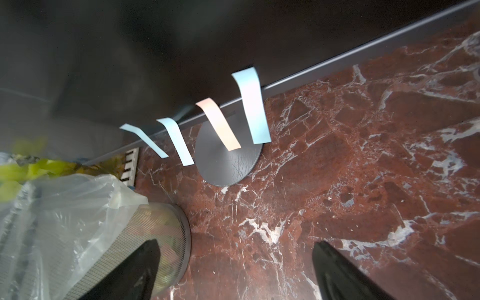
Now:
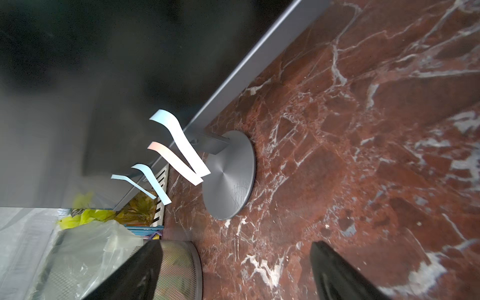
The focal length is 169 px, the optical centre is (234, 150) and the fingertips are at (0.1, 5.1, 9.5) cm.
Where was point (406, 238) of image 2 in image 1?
[391, 210]
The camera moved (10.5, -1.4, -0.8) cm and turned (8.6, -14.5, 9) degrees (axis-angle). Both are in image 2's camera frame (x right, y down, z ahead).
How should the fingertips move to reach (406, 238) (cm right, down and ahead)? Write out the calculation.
Match in image 1: (391, 210)
Lens distortion: small
With the camera's turn undone = (391, 210) rotated by (-8.6, 14.5, -9) degrees = (532, 228)
Disparity in x = 532 - 406 = 126 px
Pixels from centre = 532 - 234 = 298 px
Depth = (focal length × move right - pixels from centre × move ahead) / disparity = (169 × 10.5 - 298 × (-0.8)) / 126 = (1774.5 - (-238.4)) / 126 = 2012.9 / 126 = 16.0 cm
Right of the camera ≈ 16.4 cm
Down from the camera ≈ 7.7 cm
Offset = (right, down, depth) - fingertips = (16.4, 7.7, 16.0) - (0.1, 5.1, 9.5) = (16.3, 2.6, 6.5) cm
If I closed now, would that point be between the fingertips? no
